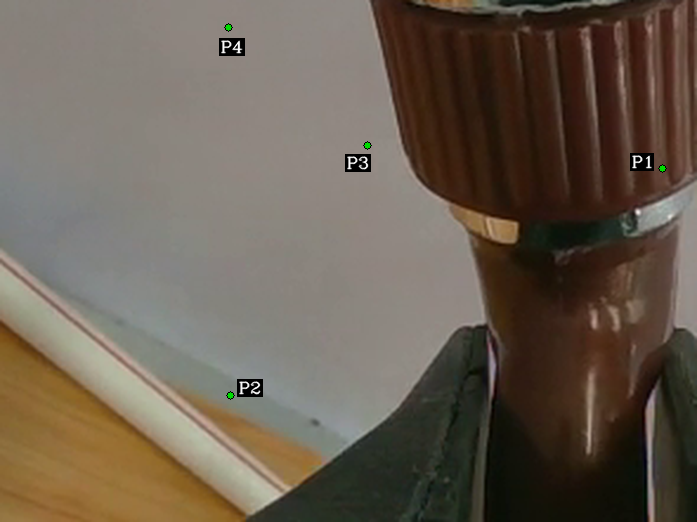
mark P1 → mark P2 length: 56cm
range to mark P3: 52cm
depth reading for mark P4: 47cm
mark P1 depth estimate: 10cm
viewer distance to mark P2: 65cm
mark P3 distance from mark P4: 9cm
